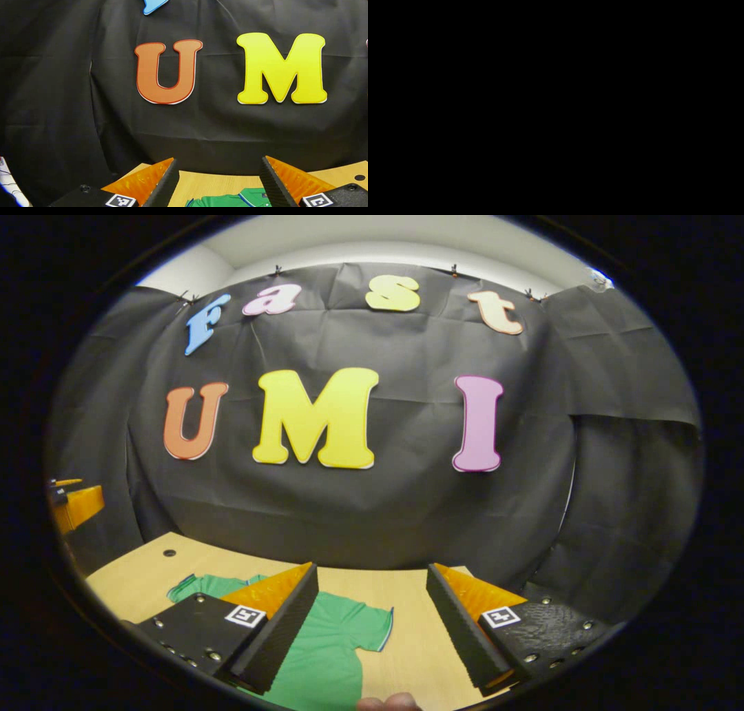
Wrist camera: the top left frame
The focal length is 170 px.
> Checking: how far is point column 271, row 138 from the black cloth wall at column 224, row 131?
Close to 17.4 centimetres.
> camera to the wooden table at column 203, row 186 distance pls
I'd say 52.7 centimetres.
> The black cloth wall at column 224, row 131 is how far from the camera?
59.2 centimetres from the camera.
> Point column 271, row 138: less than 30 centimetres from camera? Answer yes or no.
no
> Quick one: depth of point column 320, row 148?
46.9 centimetres or so.
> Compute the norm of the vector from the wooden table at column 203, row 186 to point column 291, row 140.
About 37.1 centimetres, straight-line.
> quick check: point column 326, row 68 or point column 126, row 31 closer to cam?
Point column 326, row 68, I think.
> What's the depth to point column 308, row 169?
Somewhere near 49.5 centimetres.
